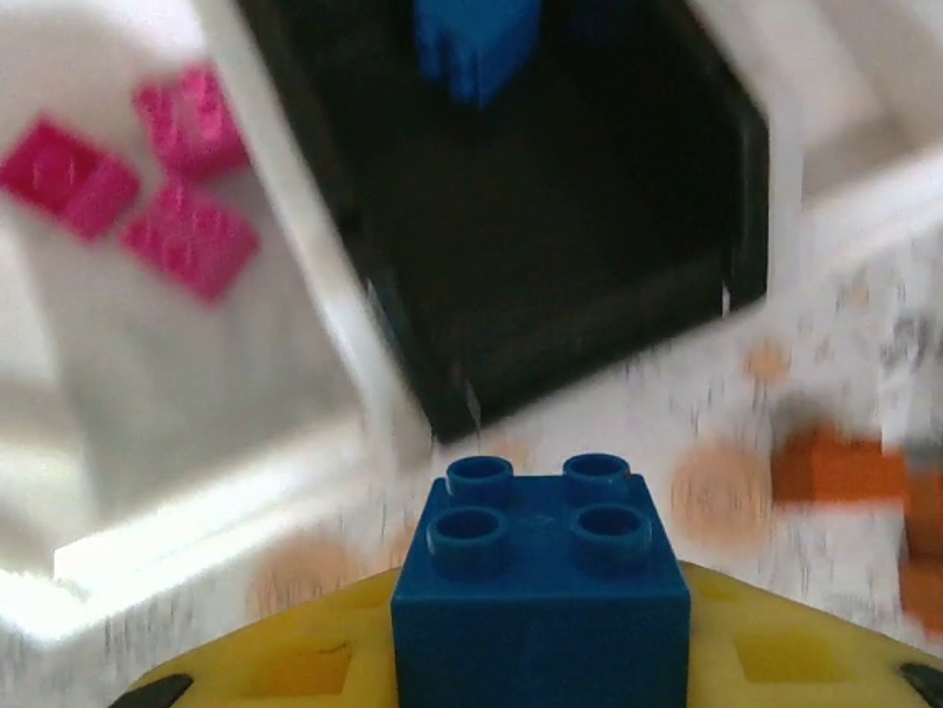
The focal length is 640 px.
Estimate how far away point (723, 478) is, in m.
0.23
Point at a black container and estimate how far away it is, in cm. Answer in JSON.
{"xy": [543, 282], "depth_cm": 24.0}
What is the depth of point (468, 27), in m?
0.23
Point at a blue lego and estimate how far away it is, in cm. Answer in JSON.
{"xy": [540, 603], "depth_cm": 6.7}
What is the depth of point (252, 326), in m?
0.23
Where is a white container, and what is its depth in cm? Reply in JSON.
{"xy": [181, 364], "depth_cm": 22.6}
